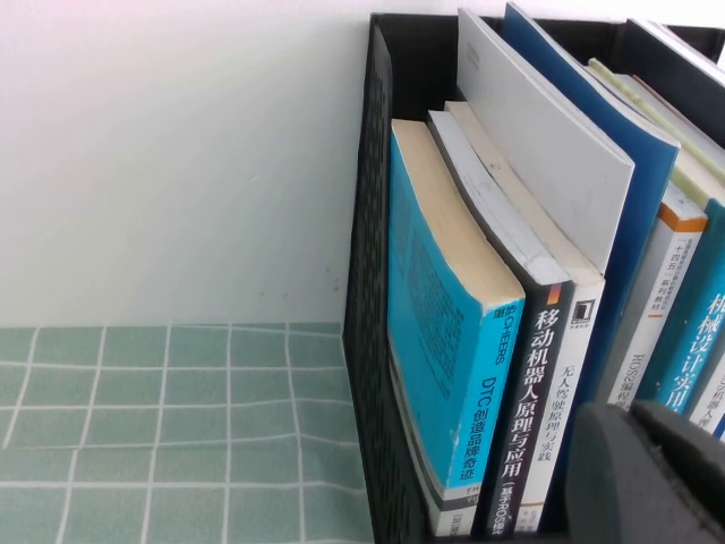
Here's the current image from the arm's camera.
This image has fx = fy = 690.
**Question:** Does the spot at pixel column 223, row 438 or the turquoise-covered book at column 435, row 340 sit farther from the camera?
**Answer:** spot at pixel column 223, row 438

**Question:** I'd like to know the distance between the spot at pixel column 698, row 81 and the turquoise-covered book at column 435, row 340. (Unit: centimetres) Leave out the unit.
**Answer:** 19.6

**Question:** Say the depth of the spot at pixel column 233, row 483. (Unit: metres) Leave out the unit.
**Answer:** 0.486

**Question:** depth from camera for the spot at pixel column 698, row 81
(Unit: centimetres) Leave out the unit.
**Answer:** 36.1

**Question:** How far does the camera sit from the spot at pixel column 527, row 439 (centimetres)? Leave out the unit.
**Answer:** 32.6

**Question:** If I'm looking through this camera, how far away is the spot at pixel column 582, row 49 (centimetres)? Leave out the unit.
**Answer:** 46.6

